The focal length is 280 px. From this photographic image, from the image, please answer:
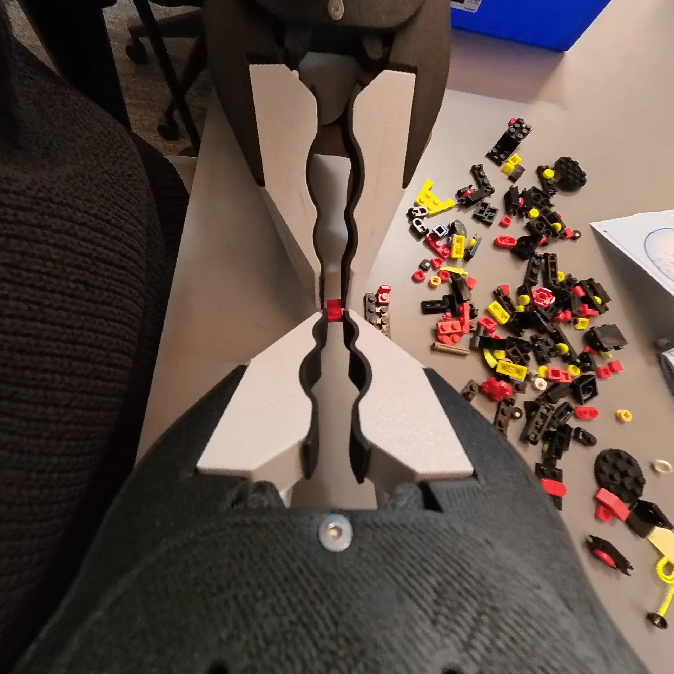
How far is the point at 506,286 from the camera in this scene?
0.686ft

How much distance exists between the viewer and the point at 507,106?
0.870 feet

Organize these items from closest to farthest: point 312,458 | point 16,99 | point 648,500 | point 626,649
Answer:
1. point 626,649
2. point 312,458
3. point 16,99
4. point 648,500

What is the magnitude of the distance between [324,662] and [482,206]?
0.27 metres

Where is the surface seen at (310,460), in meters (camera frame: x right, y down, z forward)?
(-0.007, 0.033, 0.076)

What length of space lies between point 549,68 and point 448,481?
16.74 inches

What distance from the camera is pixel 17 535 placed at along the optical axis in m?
0.10

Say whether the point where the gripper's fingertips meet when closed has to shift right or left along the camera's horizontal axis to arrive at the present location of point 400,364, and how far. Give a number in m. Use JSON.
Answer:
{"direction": "right", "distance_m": 0.021}

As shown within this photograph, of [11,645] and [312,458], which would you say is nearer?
[312,458]

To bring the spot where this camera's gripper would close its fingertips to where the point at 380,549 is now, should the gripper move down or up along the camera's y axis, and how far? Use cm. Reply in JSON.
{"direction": "down", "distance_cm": 5.0}

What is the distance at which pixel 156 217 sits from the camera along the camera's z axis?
0.621 feet

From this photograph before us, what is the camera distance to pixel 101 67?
0.26m

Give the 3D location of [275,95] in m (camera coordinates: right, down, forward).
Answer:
(-0.024, -0.094, 0.110)

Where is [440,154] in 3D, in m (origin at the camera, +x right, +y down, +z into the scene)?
(0.087, -0.155, 0.239)

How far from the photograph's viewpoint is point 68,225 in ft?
0.38

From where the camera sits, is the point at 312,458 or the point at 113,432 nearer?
the point at 312,458

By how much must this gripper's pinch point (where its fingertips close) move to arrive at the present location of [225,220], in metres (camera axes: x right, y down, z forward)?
(-0.078, -0.067, 0.046)

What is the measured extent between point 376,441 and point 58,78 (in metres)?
0.29

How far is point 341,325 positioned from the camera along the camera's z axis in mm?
189

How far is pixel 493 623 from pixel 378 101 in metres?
0.15

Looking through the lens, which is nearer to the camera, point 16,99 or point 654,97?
point 16,99

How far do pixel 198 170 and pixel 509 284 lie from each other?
9.64 inches

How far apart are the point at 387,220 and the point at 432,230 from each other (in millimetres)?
91

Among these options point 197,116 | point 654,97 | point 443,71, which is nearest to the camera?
point 443,71

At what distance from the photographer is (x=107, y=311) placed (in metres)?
0.12

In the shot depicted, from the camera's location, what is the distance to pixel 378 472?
2.82 inches

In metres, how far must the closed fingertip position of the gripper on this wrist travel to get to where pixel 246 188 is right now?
0.13
